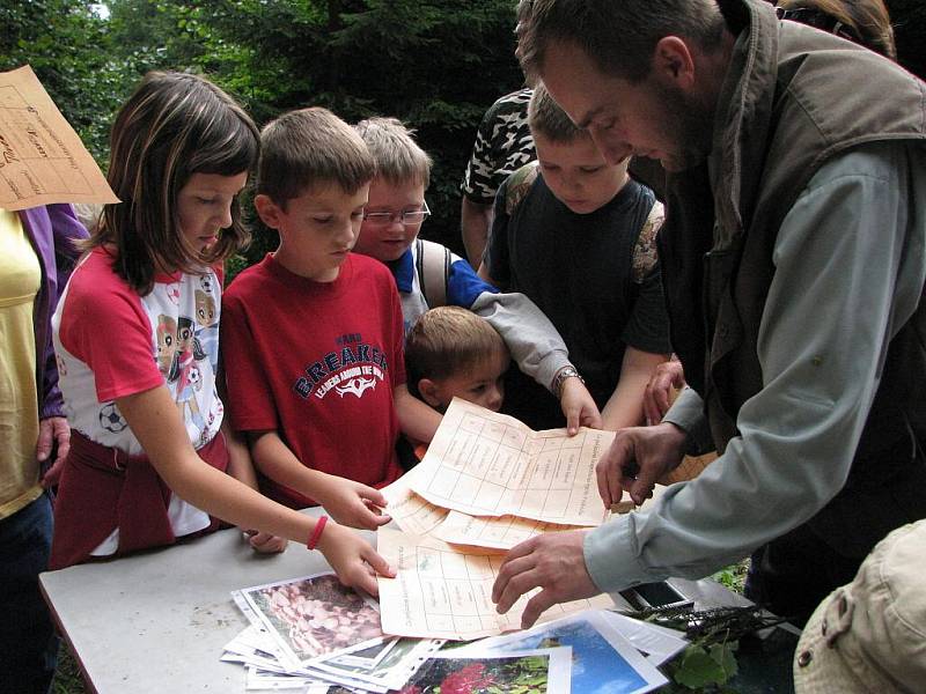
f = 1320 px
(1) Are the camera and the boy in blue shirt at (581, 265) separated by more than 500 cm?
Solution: No.
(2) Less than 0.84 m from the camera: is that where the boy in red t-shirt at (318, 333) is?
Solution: No.
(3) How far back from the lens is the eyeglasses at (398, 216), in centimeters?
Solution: 231.0
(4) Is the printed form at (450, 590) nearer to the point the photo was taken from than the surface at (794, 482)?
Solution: No.
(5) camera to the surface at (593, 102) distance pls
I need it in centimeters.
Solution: 163.8
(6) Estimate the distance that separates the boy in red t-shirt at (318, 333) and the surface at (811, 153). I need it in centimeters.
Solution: 89.3
